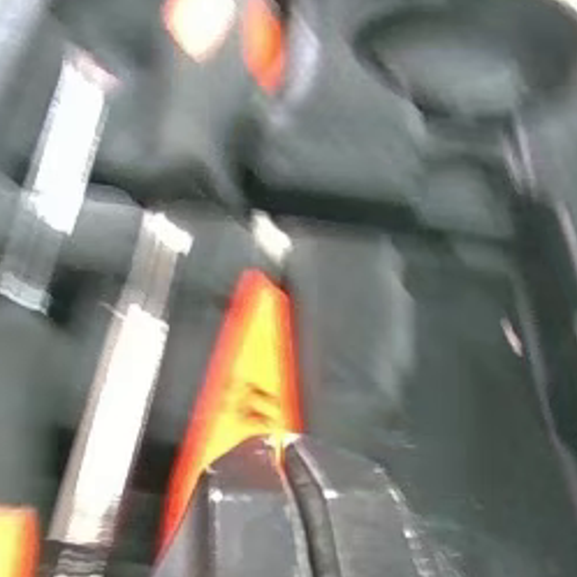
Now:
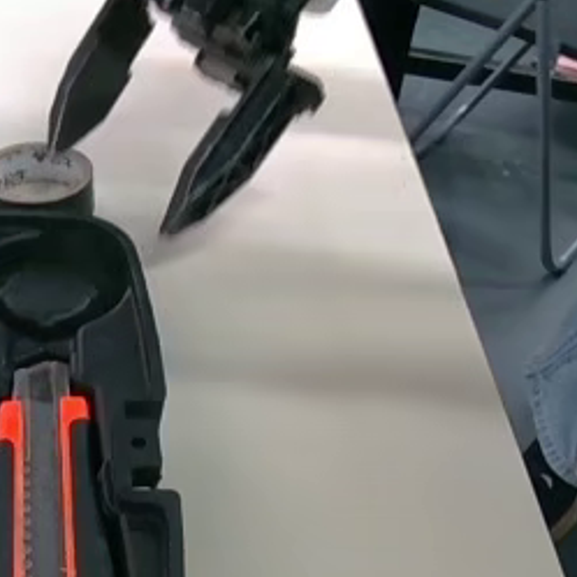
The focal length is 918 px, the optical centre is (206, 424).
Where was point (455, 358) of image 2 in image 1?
out of view
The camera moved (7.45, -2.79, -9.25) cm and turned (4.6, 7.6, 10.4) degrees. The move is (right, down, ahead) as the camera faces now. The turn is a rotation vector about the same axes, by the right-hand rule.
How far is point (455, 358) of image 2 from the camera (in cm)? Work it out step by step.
Same point in image 1: out of view, so can't triangulate
Estimated depth ≈ 35.7 cm
